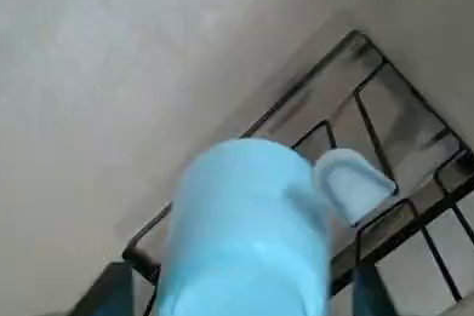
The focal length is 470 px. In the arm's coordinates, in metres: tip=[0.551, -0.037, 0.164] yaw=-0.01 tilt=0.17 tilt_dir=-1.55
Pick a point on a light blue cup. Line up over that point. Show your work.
Light blue cup: at (244, 253)
Spot straight below the gripper: (245, 280)
Gap right in the picture ≈ 0.001 m
Gap up in the picture ≈ 0.014 m
Picture right, in the arm's axes = (cos(yaw), sin(yaw)) = (cos(-0.01), sin(-0.01)) = (1.000, -0.010)
Picture up, in the arm's axes = (-sin(yaw), cos(yaw)) = (0.010, 1.000)
Move = gap right · picture right + gap up · picture up = 0.001 · (1.000, -0.010) + 0.014 · (0.010, 1.000) = (0.001, 0.014) m
New position = tip + move = (0.551, -0.037) + (0.001, 0.014) = (0.552, -0.023) m
Length of the move = √(0.001² + 0.014²) = 0.014 m
Lined up before the move (within 0.02 m)? 0.014 < 0.02, so yes
